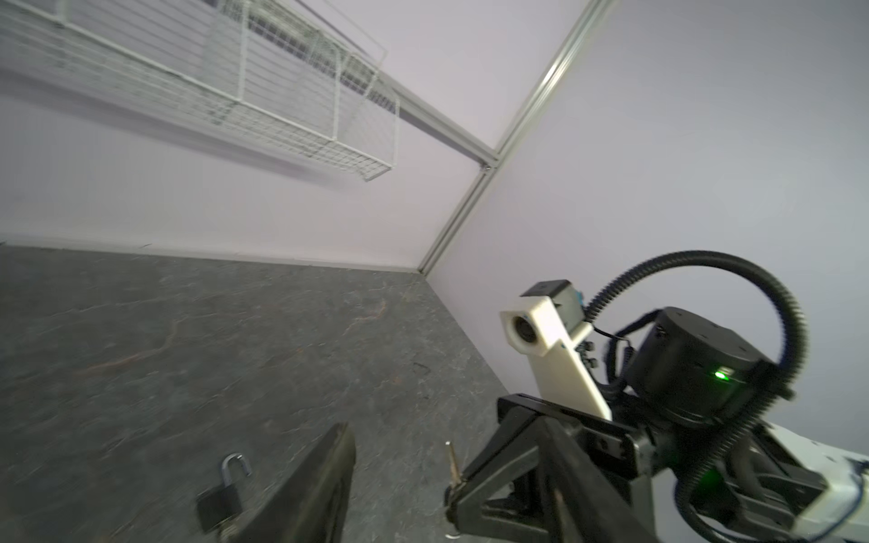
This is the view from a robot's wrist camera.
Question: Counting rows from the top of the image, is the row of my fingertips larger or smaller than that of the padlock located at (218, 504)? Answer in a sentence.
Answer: The row number is smaller for the fingertips.

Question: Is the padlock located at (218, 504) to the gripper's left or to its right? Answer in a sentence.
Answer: To center on the padlock located at (218, 504), the arm must translate left.

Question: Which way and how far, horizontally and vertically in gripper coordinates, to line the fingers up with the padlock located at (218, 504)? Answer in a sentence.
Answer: It's 22.1 centimeters left and 24.9 centimeters down in the gripper's frame.

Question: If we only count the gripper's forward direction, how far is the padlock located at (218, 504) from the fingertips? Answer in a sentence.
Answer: Projected onto the approach axis, the distance from the fingertips to the padlock located at (218, 504) comes to 11.6 centimeters.

